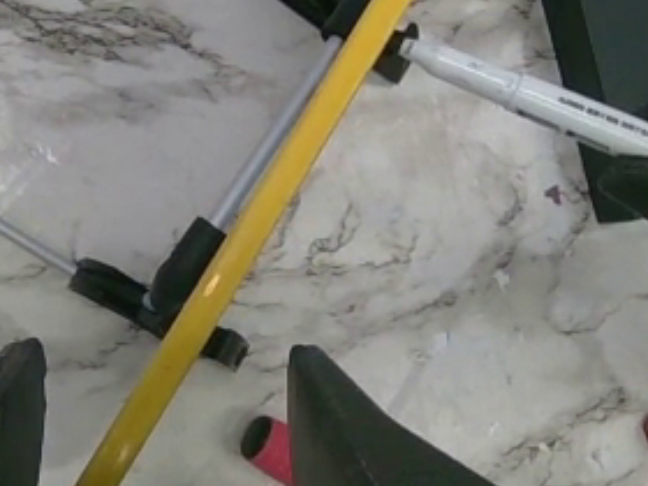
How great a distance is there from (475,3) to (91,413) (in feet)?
0.788

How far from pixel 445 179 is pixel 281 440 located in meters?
0.134

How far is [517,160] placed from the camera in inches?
16.28

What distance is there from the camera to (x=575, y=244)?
1.384 ft

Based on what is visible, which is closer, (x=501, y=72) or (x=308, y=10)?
(x=501, y=72)

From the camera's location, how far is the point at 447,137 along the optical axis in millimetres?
402

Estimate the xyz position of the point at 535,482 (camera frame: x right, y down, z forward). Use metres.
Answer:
(0.092, 0.105, 0.411)

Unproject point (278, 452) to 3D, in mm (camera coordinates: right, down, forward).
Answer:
(-18, 80, 348)

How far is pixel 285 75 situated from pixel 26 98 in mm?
106

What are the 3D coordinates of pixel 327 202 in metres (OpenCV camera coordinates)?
(0.001, -0.017, 0.381)

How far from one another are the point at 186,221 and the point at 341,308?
0.075 meters

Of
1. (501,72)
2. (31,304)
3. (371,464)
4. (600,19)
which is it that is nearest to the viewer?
(371,464)

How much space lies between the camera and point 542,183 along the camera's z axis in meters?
0.417

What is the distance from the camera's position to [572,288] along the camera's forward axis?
42.0 cm

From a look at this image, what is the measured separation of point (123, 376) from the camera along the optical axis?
13.68 inches

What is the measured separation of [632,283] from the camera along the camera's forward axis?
1.416 ft

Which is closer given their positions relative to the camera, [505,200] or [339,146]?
[339,146]

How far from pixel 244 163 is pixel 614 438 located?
209 mm

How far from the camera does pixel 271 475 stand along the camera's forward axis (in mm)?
354

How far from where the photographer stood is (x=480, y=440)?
0.402 m

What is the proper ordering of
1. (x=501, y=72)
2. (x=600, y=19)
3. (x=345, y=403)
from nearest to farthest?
(x=345, y=403)
(x=501, y=72)
(x=600, y=19)

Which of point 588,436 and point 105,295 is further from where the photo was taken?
point 588,436

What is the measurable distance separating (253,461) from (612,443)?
17.3cm
